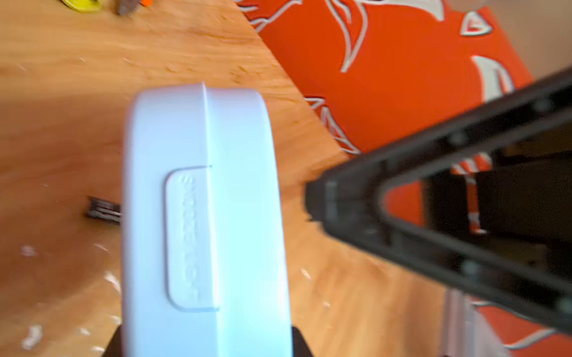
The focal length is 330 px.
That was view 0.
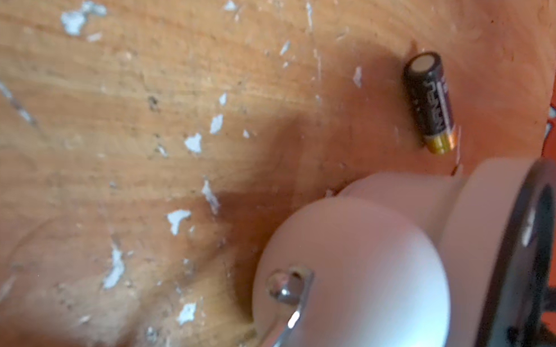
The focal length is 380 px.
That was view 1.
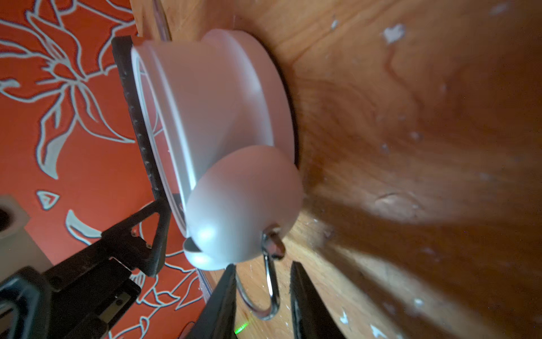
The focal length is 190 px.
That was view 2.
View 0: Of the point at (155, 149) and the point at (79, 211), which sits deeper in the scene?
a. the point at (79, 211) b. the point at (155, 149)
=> a
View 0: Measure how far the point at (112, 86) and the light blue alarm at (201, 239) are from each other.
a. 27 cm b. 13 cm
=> a
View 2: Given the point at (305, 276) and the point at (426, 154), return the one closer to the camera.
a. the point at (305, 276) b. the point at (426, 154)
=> b
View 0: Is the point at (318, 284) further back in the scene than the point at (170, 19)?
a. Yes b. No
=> b
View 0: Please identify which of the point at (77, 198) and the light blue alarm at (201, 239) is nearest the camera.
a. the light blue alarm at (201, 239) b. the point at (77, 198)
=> a
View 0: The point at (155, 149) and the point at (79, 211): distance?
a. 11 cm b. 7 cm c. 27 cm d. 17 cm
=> d
